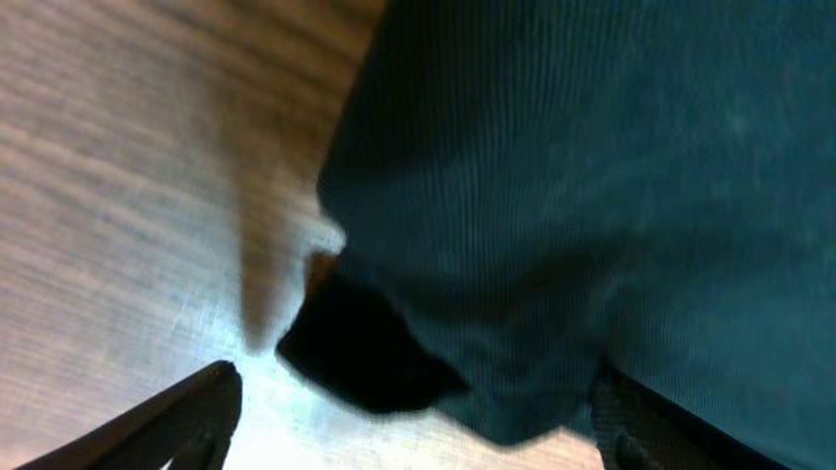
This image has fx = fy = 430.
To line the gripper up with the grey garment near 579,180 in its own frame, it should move 3 centimetres right and 4 centimetres up.
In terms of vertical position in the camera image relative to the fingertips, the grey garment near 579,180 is further up.
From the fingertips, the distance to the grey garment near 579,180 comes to 6 centimetres.
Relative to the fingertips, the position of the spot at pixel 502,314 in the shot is higher.
